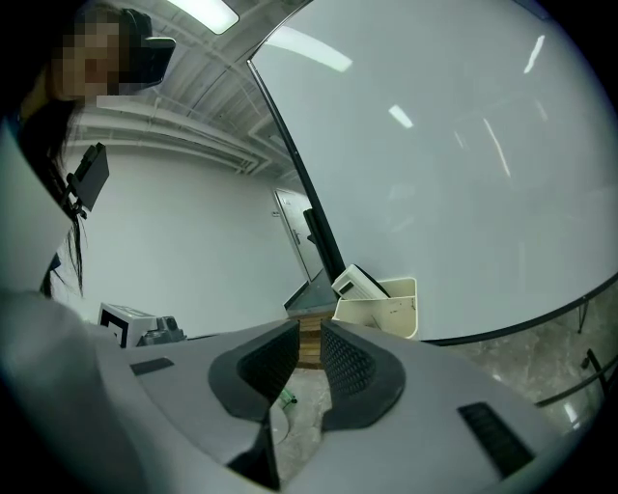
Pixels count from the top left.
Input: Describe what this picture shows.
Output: A fisheye view past a gripper's dark textured fingers shows a room with a large white board, a cream container, a door and a person at the left whose face is blurred.
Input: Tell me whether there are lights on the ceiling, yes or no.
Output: Yes, there are.
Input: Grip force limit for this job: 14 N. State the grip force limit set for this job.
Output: The grip force limit is 14 N.
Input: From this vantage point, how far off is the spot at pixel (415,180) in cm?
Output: About 16.7 cm.
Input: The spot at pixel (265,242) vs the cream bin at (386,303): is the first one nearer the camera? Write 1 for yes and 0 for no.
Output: 0
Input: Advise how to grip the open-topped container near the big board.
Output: Grip it gently by the rim.
